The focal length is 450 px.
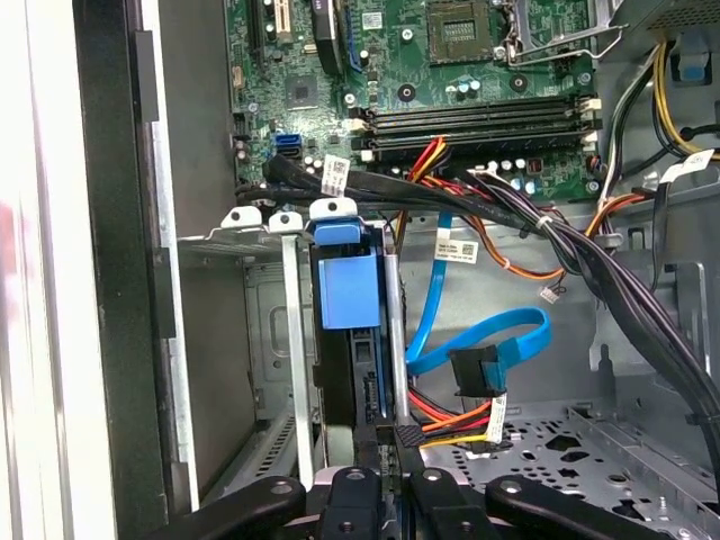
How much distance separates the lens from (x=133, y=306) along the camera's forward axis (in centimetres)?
15.1

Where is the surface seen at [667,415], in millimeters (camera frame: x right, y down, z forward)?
(174, 79, 247)

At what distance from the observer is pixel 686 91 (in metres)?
0.301

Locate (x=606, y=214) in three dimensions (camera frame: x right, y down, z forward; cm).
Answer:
(15.6, -3.8, 27.8)

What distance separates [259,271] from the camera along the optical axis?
321mm

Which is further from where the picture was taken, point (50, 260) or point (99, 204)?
point (50, 260)

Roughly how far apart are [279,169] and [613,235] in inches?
8.00

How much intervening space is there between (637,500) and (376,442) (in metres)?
0.136

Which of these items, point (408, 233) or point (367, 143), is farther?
point (408, 233)

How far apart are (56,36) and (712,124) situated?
18.71 inches

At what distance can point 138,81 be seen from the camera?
154 mm

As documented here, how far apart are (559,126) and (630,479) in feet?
0.693

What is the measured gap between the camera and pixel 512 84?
0.297 meters

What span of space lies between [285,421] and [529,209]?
0.657 ft

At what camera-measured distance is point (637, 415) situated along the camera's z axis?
27.8 centimetres

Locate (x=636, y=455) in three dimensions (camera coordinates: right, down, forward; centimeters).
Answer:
(15.2, 9.8, 24.0)

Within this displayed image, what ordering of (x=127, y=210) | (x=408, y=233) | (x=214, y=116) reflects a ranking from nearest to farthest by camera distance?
(x=127, y=210)
(x=214, y=116)
(x=408, y=233)

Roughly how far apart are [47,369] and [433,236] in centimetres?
30.6

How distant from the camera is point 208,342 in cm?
23.6

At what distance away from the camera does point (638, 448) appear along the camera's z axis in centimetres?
25.5

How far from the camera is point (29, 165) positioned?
0.334 metres

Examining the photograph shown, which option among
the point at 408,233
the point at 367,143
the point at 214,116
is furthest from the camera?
the point at 408,233

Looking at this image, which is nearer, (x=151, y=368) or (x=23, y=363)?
(x=151, y=368)
